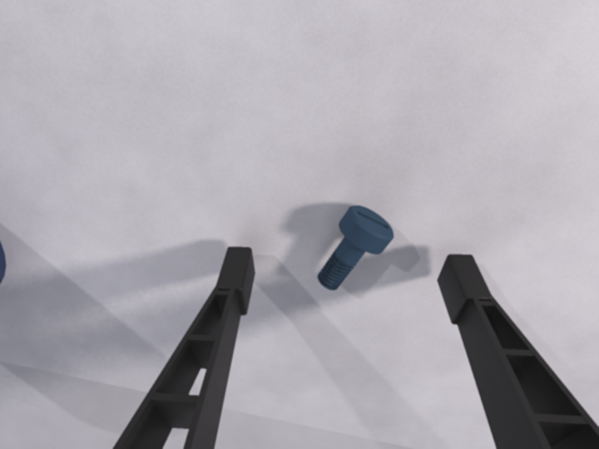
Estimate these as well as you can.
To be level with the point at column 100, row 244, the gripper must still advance 0.6 cm.
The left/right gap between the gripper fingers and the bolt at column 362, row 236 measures 0.3 cm to the right.
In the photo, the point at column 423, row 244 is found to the right of the gripper.
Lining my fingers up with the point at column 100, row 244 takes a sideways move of 10.4 cm to the left.
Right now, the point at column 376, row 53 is 7.4 cm from the gripper tips.
